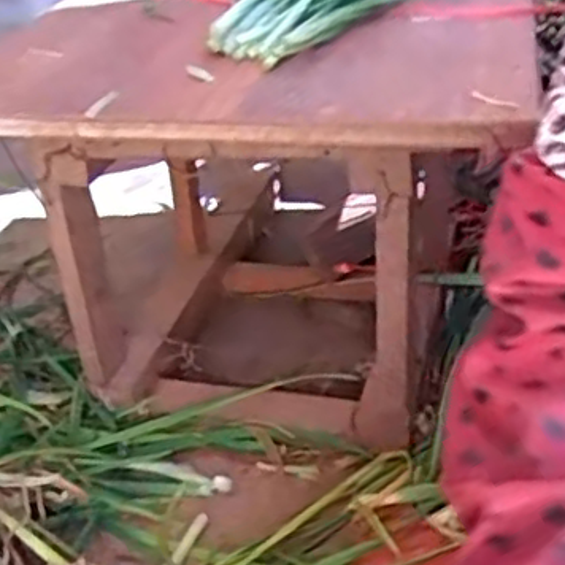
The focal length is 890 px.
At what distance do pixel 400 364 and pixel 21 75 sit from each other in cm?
31.3

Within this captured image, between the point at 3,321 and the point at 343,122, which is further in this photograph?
the point at 3,321

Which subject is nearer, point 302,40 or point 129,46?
point 302,40

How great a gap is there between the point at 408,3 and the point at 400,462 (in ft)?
1.090

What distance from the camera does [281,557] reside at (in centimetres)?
58.8

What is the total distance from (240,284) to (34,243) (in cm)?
29.1

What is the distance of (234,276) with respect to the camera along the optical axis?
2.788 feet

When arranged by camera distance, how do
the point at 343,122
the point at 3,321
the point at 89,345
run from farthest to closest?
the point at 3,321 → the point at 89,345 → the point at 343,122

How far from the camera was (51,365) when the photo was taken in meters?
0.761

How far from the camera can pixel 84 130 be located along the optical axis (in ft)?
1.685

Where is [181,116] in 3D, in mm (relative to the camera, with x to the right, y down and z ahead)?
(-57, -94, 502)

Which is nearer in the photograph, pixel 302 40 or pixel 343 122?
pixel 343 122

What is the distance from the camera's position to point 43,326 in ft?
2.809

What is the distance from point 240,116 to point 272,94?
34mm

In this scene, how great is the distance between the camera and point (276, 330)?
79.8 cm

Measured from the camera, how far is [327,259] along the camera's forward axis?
2.821 ft

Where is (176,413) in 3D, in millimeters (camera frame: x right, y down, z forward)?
(-82, 101, 694)

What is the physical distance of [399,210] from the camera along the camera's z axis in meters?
0.559

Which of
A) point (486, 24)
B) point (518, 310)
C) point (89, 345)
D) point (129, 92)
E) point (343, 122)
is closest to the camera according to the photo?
point (518, 310)

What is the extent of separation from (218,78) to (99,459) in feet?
0.954

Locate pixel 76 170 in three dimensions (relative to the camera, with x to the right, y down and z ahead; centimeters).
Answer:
(-13.9, -7.6, 60.5)

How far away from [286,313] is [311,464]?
18.7cm

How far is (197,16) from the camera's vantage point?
65.7 centimetres
